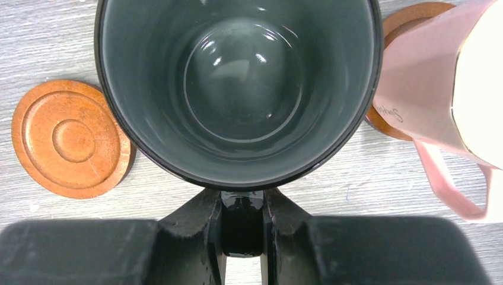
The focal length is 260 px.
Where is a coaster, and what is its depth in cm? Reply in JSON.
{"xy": [72, 143], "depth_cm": 23.4}
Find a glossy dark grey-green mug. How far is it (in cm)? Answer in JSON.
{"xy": [238, 78], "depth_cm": 15.8}
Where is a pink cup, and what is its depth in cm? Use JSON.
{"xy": [439, 98], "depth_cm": 11.3}
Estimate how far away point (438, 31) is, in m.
0.122
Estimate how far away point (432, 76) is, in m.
0.118
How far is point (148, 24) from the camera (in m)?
0.105
